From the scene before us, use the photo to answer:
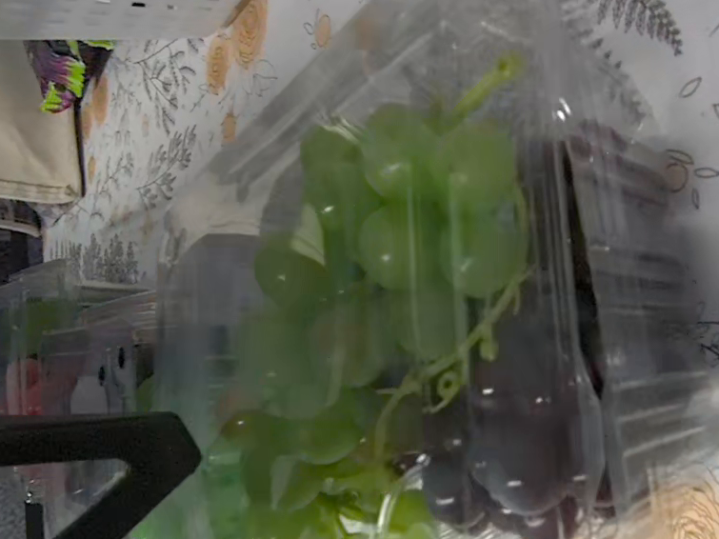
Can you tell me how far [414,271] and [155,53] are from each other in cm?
40.2

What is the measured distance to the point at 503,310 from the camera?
13.5cm

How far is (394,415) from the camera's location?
6.15 inches

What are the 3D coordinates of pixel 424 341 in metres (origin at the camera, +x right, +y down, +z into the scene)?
(0.015, 0.015, 0.147)

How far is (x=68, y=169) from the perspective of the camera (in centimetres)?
64.6

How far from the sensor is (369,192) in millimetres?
159

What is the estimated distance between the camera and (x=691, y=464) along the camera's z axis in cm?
14.8

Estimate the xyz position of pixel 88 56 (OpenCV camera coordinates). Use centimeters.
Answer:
(-18.7, -14.7, 59.3)

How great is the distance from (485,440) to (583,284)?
38mm

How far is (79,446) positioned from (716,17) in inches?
7.63

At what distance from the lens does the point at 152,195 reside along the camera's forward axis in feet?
1.66

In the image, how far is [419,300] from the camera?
0.15m

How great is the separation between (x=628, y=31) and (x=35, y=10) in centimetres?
25.6

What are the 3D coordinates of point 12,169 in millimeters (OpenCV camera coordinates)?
(-256, -71, 642)

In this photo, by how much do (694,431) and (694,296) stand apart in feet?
0.11

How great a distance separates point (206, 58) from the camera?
43.4 cm

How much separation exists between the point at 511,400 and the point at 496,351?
10mm

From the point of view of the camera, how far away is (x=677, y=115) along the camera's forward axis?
156 millimetres
